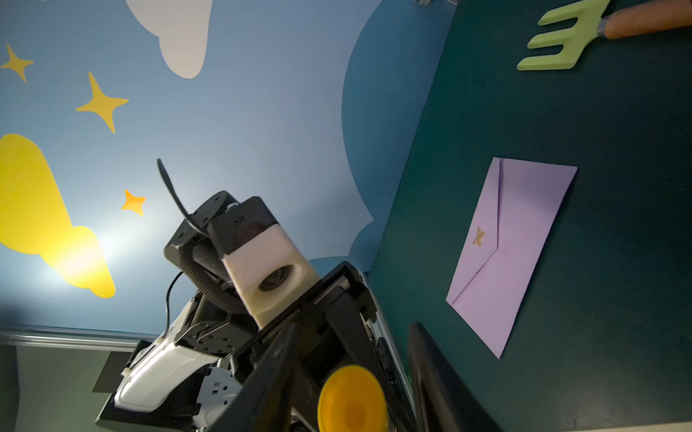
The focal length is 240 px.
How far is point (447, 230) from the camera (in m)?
0.421
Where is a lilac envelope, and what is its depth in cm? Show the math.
Location: (524, 188)
Edge pixels: (469, 325), (535, 162)
Size in pixels = √((535 − 469)² + (325 − 162)²) = 176 px
True size ≈ 21.8 cm
Distance = focal length × true size / size in pixels = 240 × 21.8 / 176 = 29.7 cm
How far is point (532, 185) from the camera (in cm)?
29.3
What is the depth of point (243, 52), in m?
0.514
